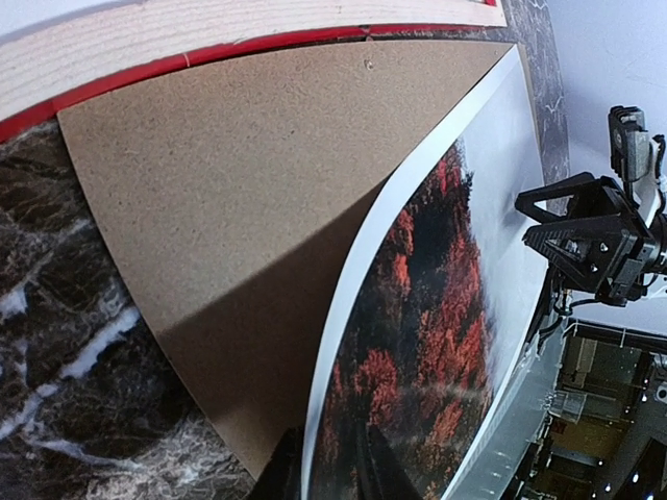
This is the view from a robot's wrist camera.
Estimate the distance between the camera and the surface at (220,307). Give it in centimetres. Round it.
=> 10 cm
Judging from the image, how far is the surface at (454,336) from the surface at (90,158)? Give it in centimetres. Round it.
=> 22 cm
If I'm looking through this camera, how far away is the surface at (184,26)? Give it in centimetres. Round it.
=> 7 cm
